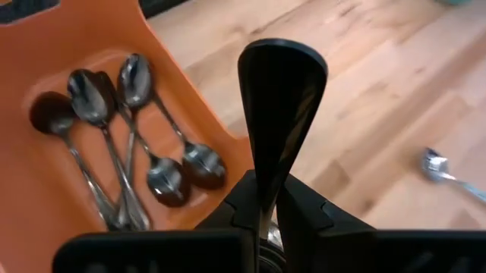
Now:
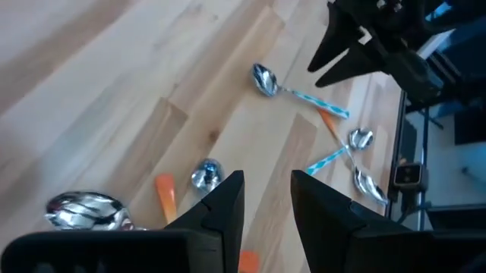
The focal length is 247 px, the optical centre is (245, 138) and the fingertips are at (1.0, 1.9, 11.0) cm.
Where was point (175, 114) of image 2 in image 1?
[340, 177]
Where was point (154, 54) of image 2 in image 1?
[336, 122]
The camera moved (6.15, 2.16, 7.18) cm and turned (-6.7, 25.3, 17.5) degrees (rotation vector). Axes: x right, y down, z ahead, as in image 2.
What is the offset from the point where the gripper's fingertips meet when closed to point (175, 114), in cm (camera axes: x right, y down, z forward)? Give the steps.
Match in image 1: (340, 177)
Lens distortion: small
With the camera's turn undone = (340, 177) rotated by (6.7, -25.3, -17.5) degrees = (230, 134)
Parallax in x = 230 − 175 = 55 px
Pixels from centre = 230 − 245 = -15 px
Depth = (focal length × move right − pixels from centre × move ahead) ÷ parallax = (247 × 6.15 − (-15) × 7.18) ÷ 55 = (1519.05 − (-107.7)) ÷ 55 = 1626.75 ÷ 55 = 29.6 cm
Right of the camera = (x − centre x) × depth ÷ focal length = (175 − 245) × 29.6 ÷ 247 = -8.4 cm
Down from the camera = (y − centre y) × depth ÷ focal length = (114 − 138) × 29.6 ÷ 247 = -2.9 cm
From the fingertips = (right, down, depth) − fingertips = (-8.4, -2.9, 29.6) − (1.0, 1.9, 11.0) = (-9.4, -4.8, 18.6) cm
Is that point where the fingertips would close? no
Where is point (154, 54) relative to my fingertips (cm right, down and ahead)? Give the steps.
Match in image 1: (336, 122)
Lens distortion: small
With the camera's turn undone = (336, 122) rotated by (6.7, -25.3, -17.5) degrees = (212, 85)
Parallax in x = 212 − 154 = 58 px
Pixels from centre = 212 − 245 = -33 px
Depth = (focal length × move right − pixels from centre × move ahead) ÷ parallax = (247 × 6.15 − (-33) × 7.18) ÷ 58 = (1519.05 − (-236.94)) ÷ 58 = 1755.99 ÷ 58 = 30.3 cm
Right of the camera ≈ -11.3 cm
Down from the camera ≈ -10.4 cm
From the fingertips = (right, down, depth) − fingertips = (-11.3, -10.4, 30.3) − (1.0, 1.9, 11.0) = (-12.3, -12.3, 19.3) cm
Is that point where the fingertips would close? no
